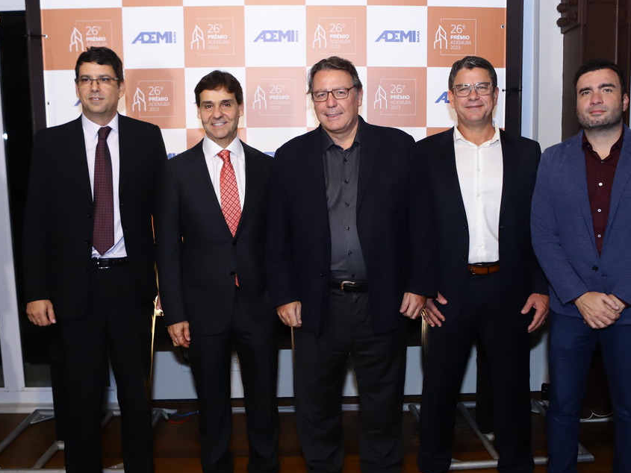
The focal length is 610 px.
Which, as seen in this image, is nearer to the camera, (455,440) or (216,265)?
(216,265)

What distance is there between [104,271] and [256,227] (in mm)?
622

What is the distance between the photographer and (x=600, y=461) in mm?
2906

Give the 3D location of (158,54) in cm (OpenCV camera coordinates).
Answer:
(-82, -95, 323)

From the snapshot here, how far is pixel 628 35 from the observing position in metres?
3.11

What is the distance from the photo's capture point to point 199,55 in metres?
3.23

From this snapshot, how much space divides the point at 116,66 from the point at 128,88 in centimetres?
77

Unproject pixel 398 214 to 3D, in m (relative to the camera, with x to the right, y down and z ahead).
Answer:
(0.32, -0.09, 2.37)

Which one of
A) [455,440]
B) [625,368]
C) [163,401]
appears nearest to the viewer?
[625,368]

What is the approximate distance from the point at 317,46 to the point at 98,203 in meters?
1.45

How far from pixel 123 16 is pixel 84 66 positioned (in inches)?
35.0

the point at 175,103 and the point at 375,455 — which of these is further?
the point at 175,103

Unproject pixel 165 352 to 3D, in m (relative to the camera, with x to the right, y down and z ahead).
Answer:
(-0.91, 0.70, 3.71)

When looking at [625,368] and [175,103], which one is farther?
[175,103]

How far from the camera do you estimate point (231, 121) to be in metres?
2.47

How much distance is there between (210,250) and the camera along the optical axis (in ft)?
8.00

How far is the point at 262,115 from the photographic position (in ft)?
10.7

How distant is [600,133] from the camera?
2.29 m

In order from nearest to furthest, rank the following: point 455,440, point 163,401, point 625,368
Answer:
point 625,368 → point 455,440 → point 163,401

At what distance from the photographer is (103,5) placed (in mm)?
3202

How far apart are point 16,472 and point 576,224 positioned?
275 cm

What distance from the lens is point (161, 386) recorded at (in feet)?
12.2

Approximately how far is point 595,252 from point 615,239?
3.3 inches
